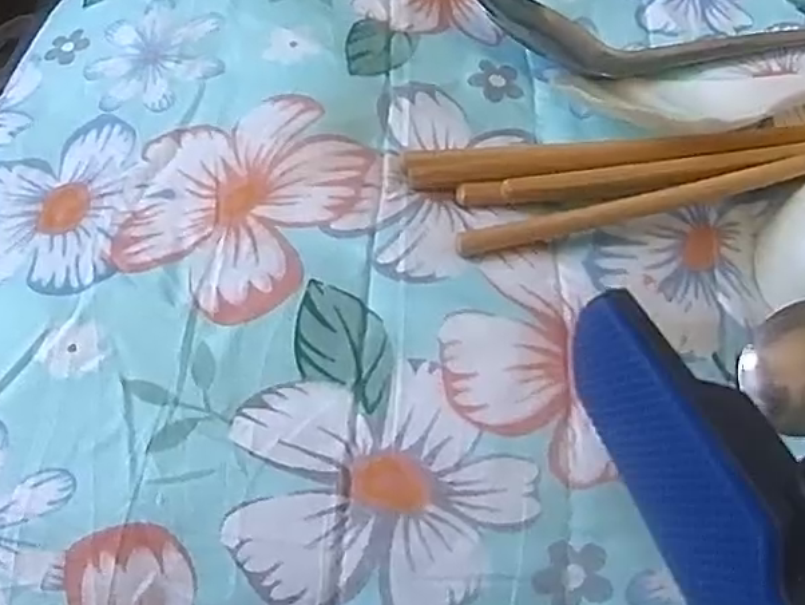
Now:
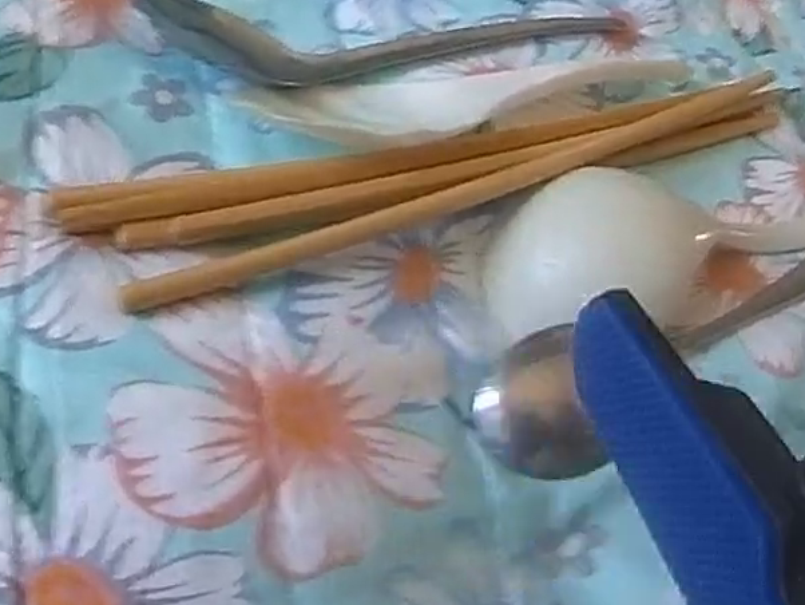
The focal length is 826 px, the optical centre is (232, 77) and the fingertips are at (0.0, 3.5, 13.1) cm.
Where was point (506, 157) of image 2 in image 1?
[781, 149]
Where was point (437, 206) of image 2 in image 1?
[722, 188]
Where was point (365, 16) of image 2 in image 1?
[670, 19]
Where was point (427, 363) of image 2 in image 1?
[703, 322]
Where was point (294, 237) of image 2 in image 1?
[601, 204]
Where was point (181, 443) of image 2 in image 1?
[498, 364]
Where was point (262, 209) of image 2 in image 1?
[576, 178]
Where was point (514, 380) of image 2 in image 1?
[771, 345]
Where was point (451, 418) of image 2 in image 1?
[717, 370]
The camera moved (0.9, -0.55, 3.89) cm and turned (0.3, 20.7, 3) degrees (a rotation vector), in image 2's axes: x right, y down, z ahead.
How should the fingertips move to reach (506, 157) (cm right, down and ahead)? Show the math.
Same point in image 1: (781, 149)
Lens distortion: too large to triangulate
Depth by eye ≈ 21.8 cm
Right of the camera ≈ 7.5 cm
Down from the camera ≈ 2.2 cm
From the fingertips = (right, down, depth) − fingertips = (7.5, 2.2, 21.8) − (0.0, 3.5, 13.1) = (7.5, -1.3, 8.7) cm
Would the fingertips close on that exact spot? no
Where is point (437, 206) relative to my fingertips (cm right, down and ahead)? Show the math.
Same point in image 1: (722, 188)
Lens distortion: too large to triangulate
Depth by eye ≈ 20.3 cm
Right of the camera ≈ 5.2 cm
Down from the camera ≈ 3.3 cm
From the fingertips = (right, down, depth) − fingertips = (5.2, 3.3, 20.3) − (0.0, 3.5, 13.1) = (5.2, -0.2, 7.2) cm
Would the fingertips close on that exact spot? no
